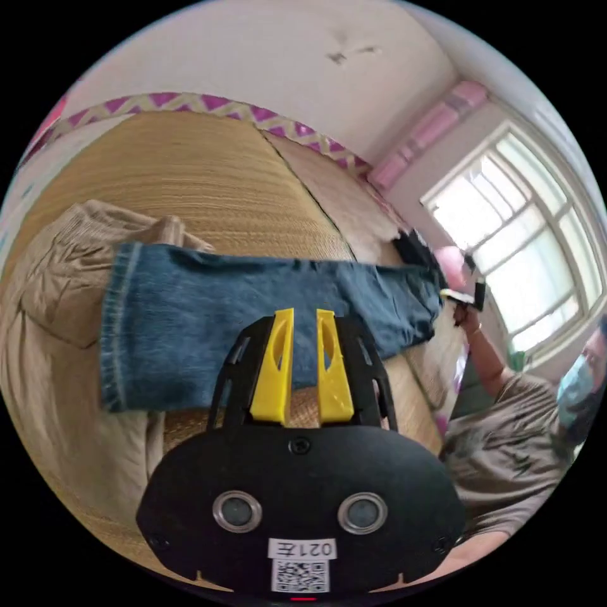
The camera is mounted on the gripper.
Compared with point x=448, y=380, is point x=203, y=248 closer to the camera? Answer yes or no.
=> yes
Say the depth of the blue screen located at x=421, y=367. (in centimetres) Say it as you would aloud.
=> not in frame
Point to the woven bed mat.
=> x=208, y=171
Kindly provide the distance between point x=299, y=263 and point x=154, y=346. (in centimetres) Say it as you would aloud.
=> thirty-three centimetres
